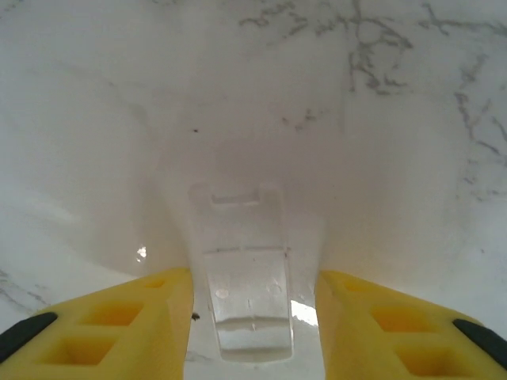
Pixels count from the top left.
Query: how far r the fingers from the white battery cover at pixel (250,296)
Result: around 0.4 centimetres
